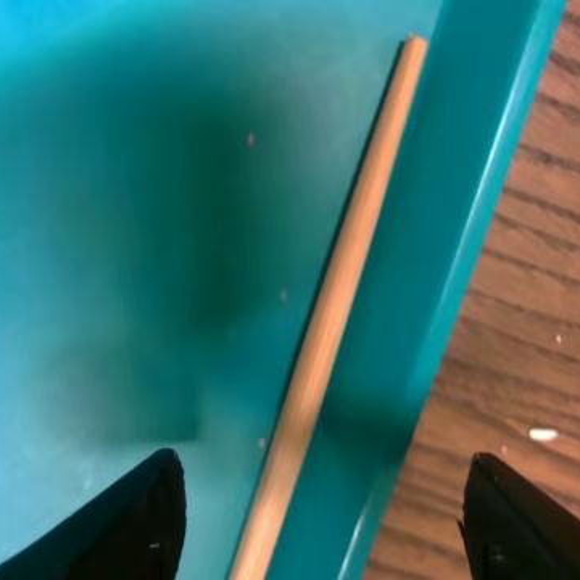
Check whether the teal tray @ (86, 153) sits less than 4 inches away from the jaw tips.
yes

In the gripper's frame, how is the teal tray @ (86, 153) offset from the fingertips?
left by 1.6 inches, then up by 2.1 inches, then forward by 0.8 inches

